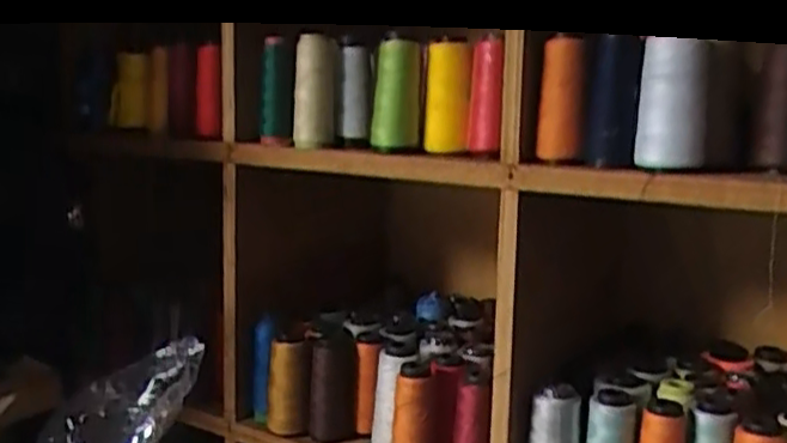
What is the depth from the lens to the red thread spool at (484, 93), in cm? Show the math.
Edge pixels: (489, 34), (483, 153)
Physical size across the line of sight ≈ 10.7 cm
Size in pixels = sqrt((489 - 483)^2 + (153 - 34)^2) = 119 px
Focal length ≈ 780 px
Distance from the camera = focal length * physical size / size in pixels = 780 * 10.7 / 119 = 70.1 cm
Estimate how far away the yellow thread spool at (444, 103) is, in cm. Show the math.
Edge pixels: (450, 41), (445, 153)
Physical size across the line of sight ≈ 10.6 cm
Size in pixels = sqrt((450 - 445)^2 + (153 - 41)^2) = 112 px
Distance from the camera = focal length * physical size / size in pixels = 780 * 10.6 / 112 = 73.8 cm
